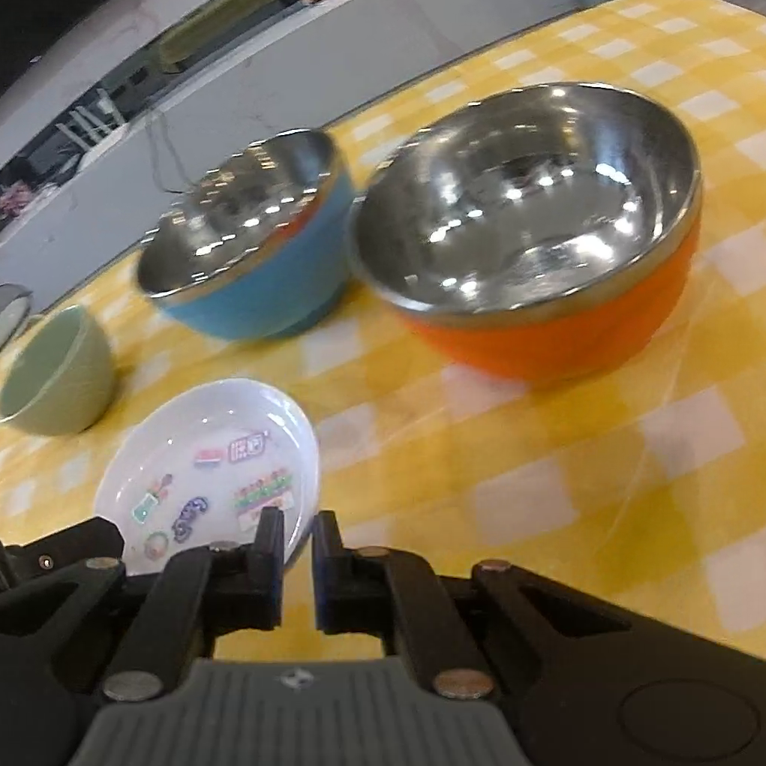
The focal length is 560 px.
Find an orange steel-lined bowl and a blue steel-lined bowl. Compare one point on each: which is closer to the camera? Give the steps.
Orange steel-lined bowl: pixel (531, 231), depth ≈ 19.6 cm
Blue steel-lined bowl: pixel (247, 258), depth ≈ 23.0 cm
Depths: 19.6 < 23.0
Answer: orange steel-lined bowl
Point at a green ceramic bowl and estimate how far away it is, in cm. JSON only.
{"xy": [55, 390], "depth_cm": 31.8}
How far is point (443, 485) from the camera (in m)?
0.198
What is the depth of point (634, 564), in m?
0.142
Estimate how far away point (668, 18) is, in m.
0.289
